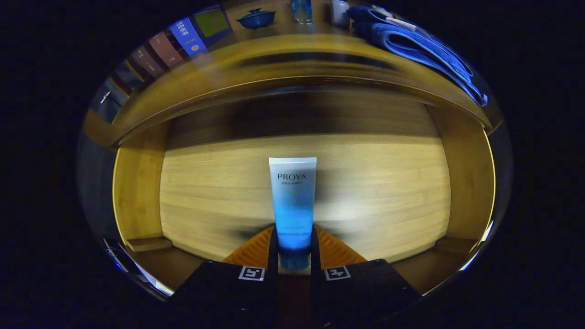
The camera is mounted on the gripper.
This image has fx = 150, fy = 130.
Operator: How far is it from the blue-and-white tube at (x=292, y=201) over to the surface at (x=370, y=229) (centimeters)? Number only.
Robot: 9.9
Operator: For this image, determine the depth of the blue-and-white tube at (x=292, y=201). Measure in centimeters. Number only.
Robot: 10.6
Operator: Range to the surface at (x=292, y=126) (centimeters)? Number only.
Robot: 15.8
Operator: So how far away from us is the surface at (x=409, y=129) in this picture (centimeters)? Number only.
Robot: 14.8
